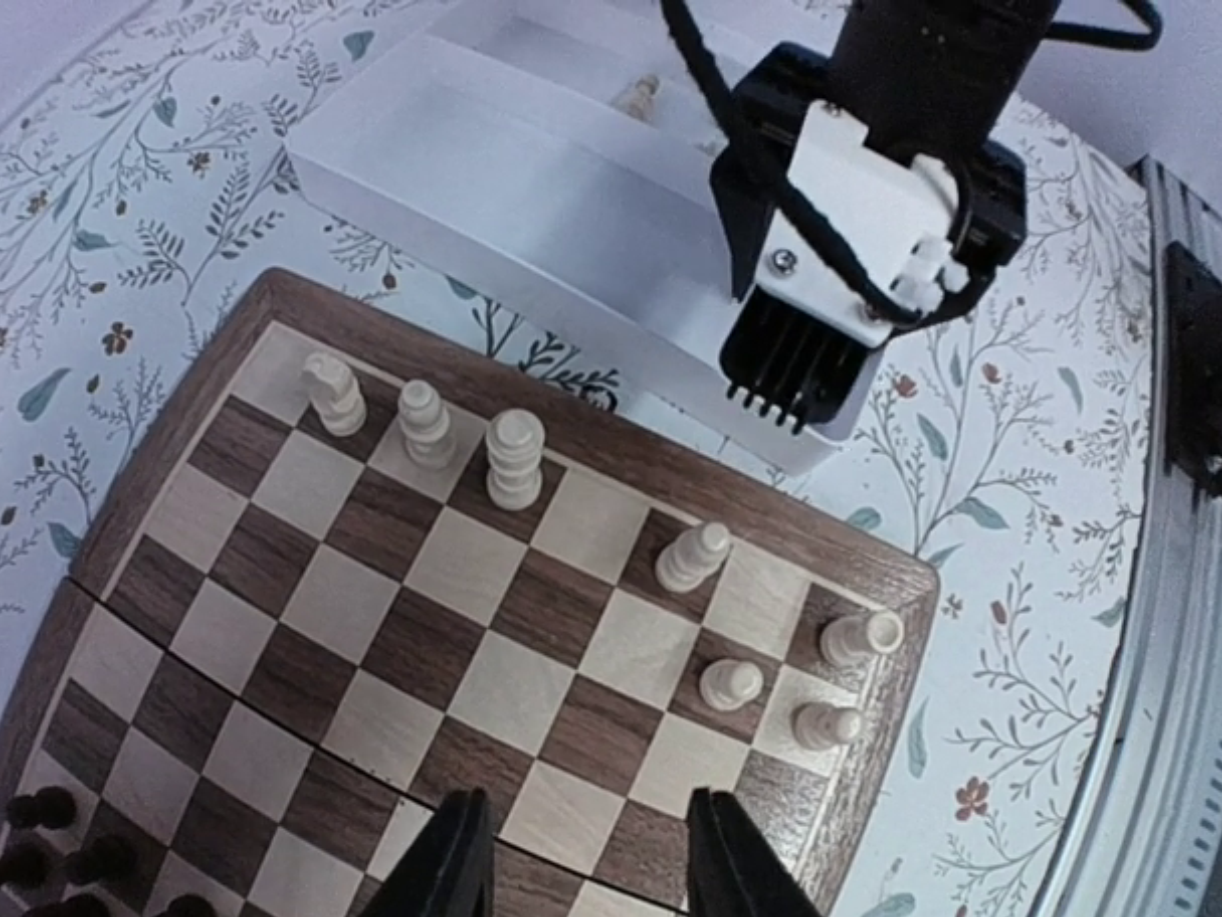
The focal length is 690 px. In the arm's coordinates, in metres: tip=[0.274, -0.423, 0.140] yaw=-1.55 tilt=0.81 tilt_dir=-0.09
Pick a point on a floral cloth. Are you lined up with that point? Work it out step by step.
Floral cloth: pixel (127, 206)
Where the gripper would land if lowered straight down: (550, 770)
Offset right in the picture ~ -0.222 m
Offset up in the picture ~ 0.242 m
Picture right, in the arm's axes = (cos(yaw), sin(yaw)) = (cos(-1.55), sin(-1.55)) = (0.021, -1.000)
Picture up, in the arm's axes = (-sin(yaw), cos(yaw)) = (1.000, 0.021)
Move = offset right * picture right + offset up * picture up = -0.222 * (0.021, -1.000) + 0.242 * (1.000, 0.021) = (0.237, 0.227) m
Target = tip + move = (0.274, -0.423) + (0.237, 0.227) = (0.511, -0.196) m
Length of the move = sqrt(0.237**2 + 0.227**2) = 0.328 m
Lined up (within 0.02 m)? 0.328 >= 0.02, so no
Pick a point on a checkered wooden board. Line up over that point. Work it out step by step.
Checkered wooden board: pixel (324, 644)
Where the gripper would land if lowered straight down: (550, 770)
Offset right in the picture ~ -0.071 m
Offset up in the picture ~ 0.035 m
Picture right, in the arm's axes = (cos(yaw), sin(yaw)) = (cos(-1.55), sin(-1.55)) = (0.021, -1.000)
Picture up, in the arm's axes = (-sin(yaw), cos(yaw)) = (1.000, 0.021)
Move = offset right * picture right + offset up * picture up = -0.071 * (0.021, -1.000) + 0.035 * (1.000, 0.021) = (0.034, 0.072) m
Target = tip + move = (0.274, -0.423) + (0.034, 0.072) = (0.308, -0.351) m
Length of the move = sqrt(0.034**2 + 0.072**2) = 0.080 m
Already lined up (within 0.02 m)? 0.080 >= 0.02, so no
